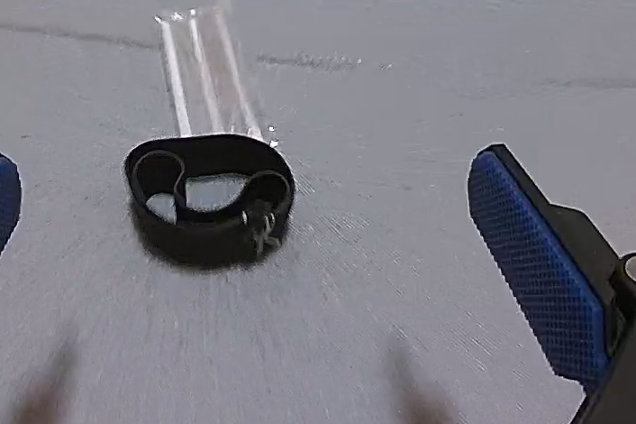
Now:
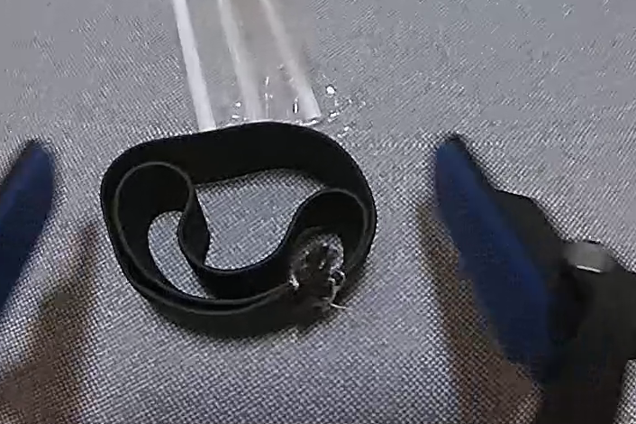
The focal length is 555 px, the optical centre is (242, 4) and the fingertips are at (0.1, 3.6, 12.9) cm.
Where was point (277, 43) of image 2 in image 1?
[240, 98]
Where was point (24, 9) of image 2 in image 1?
[51, 58]
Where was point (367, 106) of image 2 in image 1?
[295, 140]
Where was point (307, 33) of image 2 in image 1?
[259, 94]
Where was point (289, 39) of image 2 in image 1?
[248, 96]
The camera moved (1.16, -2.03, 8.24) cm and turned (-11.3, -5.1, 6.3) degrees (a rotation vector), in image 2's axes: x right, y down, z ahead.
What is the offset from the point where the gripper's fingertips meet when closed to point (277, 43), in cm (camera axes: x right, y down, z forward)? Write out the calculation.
In image 1: (240, 98)
Lens distortion: small
With the camera's turn undone = (240, 98) rotated by (11.3, 5.1, -6.3) degrees = (294, -15)
Shift in y = -15 - 43 = -58 px
Pixels from centre = -15 - 4 = -19 px
Depth = (focal length * move down - pixels from centre * move ahead) / shift = (555 * (-2.03) - (-19) * 8.24) / (-58) = (-1126.65 - (-156.56)) / (-58) = -970.09 / (-58) = 16.7 cm
Right of the camera = (x - centre x) * depth / focal length = (277 - 242) * 16.7 / 555 = 1.1 cm
Down from the camera = (y - centre y) * depth / focal length = (43 - 4) * 16.7 / 555 = 1.2 cm
Offset = (right, down, depth) - fingertips = (1.1, 1.2, 16.7) - (0.1, 3.6, 12.9) = (1.0, -2.4, 3.8) cm
Between the fingers? no
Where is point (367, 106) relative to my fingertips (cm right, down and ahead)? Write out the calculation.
In image 1: (295, 140)
Lens distortion: small
With the camera's turn undone = (295, 140) rotated by (11.3, 5.1, -6.3) degrees = (352, 20)
Shift in y = 20 - 106 = -86 px
Pixels from centre = 20 - 4 = 16 px
Depth = (focal length * move down - pixels from centre * move ahead) / shift = (555 * (-2.03) - 16 * 8.24) / (-86) = (-1126.65 - 131.84) / (-86) = -1258.49 / (-86) = 14.6 cm
Right of the camera = (x - centre x) * depth / focal length = (367 - 242) * 14.6 / 555 = 3.3 cm
Down from the camera = (y - centre y) * depth / focal length = (106 - 4) * 14.6 / 555 = 2.7 cm
Offset = (right, down, depth) - fingertips = (3.3, 2.7, 14.6) - (0.1, 3.6, 12.9) = (3.2, -0.9, 1.7) cm
Between the fingers? no
